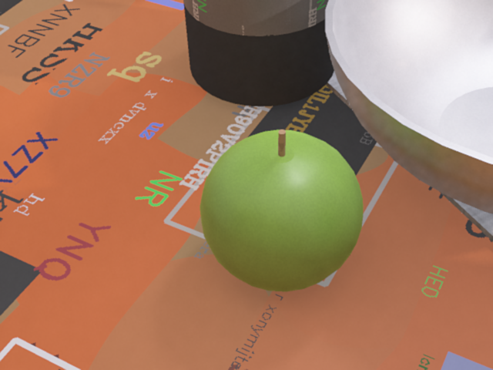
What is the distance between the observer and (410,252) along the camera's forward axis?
0.291 meters

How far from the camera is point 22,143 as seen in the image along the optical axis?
0.345m

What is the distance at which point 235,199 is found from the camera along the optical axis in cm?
24.7

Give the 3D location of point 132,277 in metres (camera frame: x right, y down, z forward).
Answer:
(-0.045, 0.036, 0.286)

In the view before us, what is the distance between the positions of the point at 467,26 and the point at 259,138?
161mm

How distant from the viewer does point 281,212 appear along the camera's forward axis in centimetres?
24.2

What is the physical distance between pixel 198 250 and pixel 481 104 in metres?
0.154

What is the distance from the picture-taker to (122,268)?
0.948 feet

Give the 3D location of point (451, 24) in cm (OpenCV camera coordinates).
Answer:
(10.2, -8.0, 36.4)

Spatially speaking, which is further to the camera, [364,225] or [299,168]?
[364,225]

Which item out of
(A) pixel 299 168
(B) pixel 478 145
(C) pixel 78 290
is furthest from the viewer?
(B) pixel 478 145

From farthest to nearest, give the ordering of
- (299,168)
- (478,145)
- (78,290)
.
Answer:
(478,145), (78,290), (299,168)

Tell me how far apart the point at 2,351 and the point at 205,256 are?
0.083 meters

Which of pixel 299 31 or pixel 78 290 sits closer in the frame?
pixel 78 290

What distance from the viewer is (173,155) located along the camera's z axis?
13.23 inches

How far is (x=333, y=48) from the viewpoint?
0.281 meters

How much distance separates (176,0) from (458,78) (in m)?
0.174

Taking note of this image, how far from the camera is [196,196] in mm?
316

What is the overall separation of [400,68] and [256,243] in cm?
14.5

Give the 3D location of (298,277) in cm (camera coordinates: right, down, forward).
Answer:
(1.8, 3.2, 25.2)

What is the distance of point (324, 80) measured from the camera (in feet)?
1.193

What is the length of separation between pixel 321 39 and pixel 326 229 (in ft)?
0.420
